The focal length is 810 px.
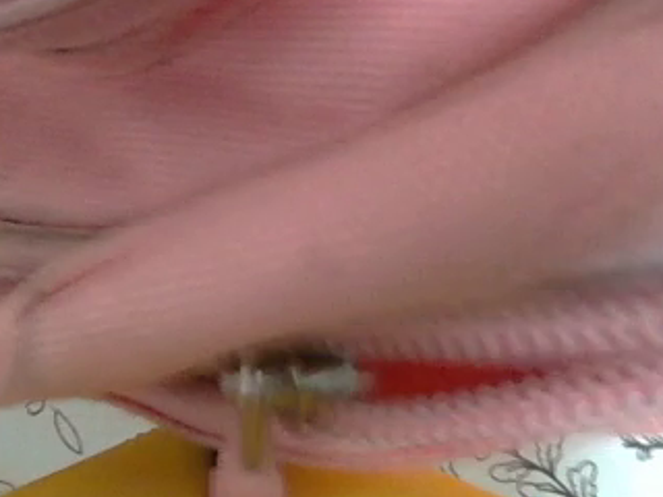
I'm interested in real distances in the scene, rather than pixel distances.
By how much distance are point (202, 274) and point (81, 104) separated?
20 millimetres

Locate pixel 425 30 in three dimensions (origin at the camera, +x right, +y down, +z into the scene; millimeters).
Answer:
(7, -17, 64)

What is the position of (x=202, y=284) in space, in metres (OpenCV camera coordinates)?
(-0.011, 0.003, 0.068)

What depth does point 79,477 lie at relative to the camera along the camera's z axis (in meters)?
0.076

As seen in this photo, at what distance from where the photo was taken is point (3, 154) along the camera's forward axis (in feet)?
0.243

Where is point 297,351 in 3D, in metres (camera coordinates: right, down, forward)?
(-0.003, 0.010, 0.078)

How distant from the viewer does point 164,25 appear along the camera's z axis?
0.067 m

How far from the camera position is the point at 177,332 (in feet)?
0.230

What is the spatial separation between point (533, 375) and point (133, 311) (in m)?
0.036

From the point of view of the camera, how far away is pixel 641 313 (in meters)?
0.071

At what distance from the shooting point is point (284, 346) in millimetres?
76

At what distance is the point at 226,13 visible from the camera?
67 millimetres

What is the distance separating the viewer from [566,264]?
68 mm

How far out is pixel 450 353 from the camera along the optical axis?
0.075 meters

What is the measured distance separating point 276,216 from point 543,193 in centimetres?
2.1

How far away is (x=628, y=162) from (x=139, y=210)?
4.1 centimetres

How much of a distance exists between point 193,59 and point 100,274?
0.021 meters

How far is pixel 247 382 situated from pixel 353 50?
3.3cm
